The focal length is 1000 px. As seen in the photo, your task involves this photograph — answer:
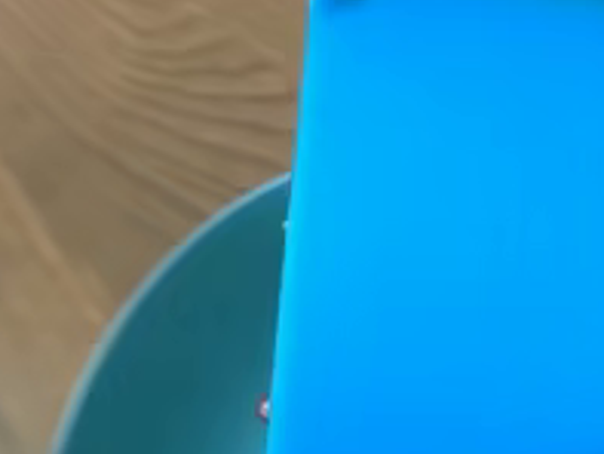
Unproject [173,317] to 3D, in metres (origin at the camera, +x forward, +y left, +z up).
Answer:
(0.262, 0.034, -0.024)

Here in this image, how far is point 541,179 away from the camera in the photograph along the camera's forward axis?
0.326 feet

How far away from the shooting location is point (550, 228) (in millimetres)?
98

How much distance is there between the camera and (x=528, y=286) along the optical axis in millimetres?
97

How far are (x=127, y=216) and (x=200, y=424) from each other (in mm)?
183

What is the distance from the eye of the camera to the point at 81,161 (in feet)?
1.570

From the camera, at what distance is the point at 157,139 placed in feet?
1.481

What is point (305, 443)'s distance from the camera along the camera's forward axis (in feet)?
0.308

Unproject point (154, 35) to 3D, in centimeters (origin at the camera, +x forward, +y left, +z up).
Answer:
(48.7, 7.1, 9.2)

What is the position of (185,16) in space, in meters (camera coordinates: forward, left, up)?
(0.480, 0.056, 0.099)

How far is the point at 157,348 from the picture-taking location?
26.3 centimetres

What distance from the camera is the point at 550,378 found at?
9.6 centimetres

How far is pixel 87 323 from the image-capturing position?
0.425 m
